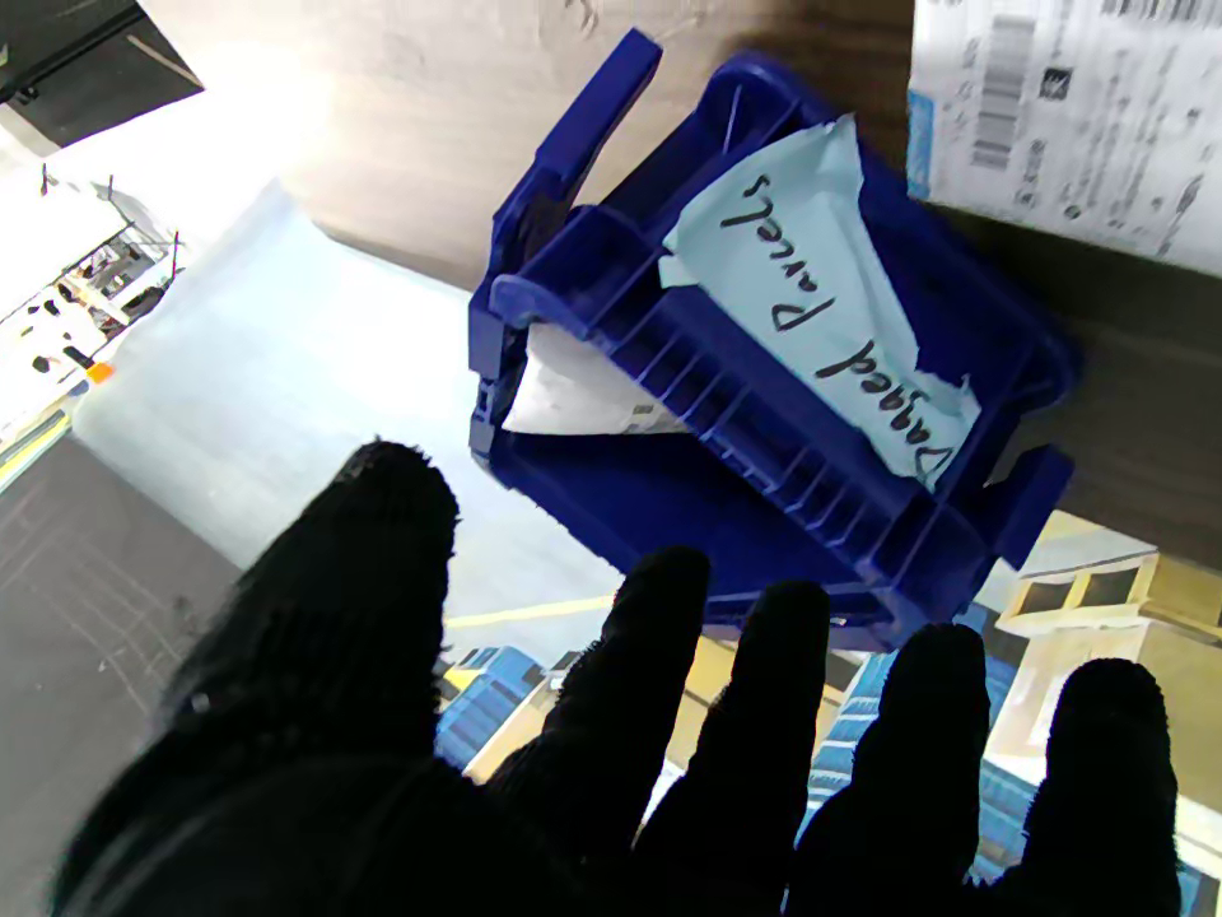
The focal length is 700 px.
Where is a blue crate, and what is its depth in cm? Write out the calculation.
Location: (774, 492)
Edges: (520, 184), (1023, 559)
Apparent size = √((1023 - 520)² + (559 - 184)²) = 627 px
Real size ≈ 20.9 cm
Distance from the camera = focal length · real size / apparent size = 700 · 20.9 / 627 = 23.3 cm
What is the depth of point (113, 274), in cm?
443.6
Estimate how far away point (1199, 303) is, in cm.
24.1
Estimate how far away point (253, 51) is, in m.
0.53
